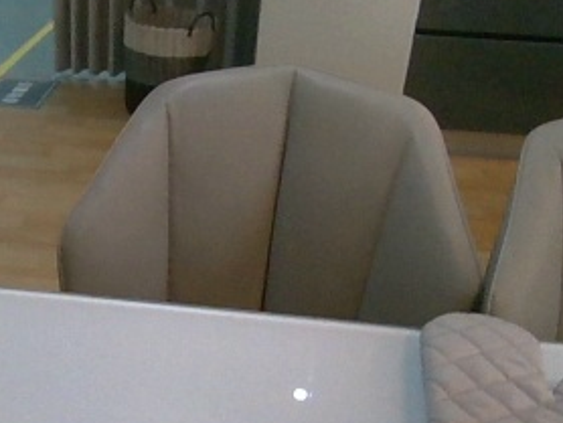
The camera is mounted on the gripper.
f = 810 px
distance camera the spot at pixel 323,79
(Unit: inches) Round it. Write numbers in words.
thirty-five inches
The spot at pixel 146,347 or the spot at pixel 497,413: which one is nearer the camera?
the spot at pixel 497,413
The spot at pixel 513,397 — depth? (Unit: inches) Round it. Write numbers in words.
twenty-six inches
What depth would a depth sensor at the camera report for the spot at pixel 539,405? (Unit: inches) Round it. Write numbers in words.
twenty-six inches
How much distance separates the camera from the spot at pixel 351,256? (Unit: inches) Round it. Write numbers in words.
thirty-five inches
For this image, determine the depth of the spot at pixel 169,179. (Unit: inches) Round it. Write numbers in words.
thirty-five inches
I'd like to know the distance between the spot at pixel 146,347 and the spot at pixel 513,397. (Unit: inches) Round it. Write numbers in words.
thirteen inches
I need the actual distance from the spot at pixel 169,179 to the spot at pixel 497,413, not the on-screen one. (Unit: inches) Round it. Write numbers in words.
seventeen inches
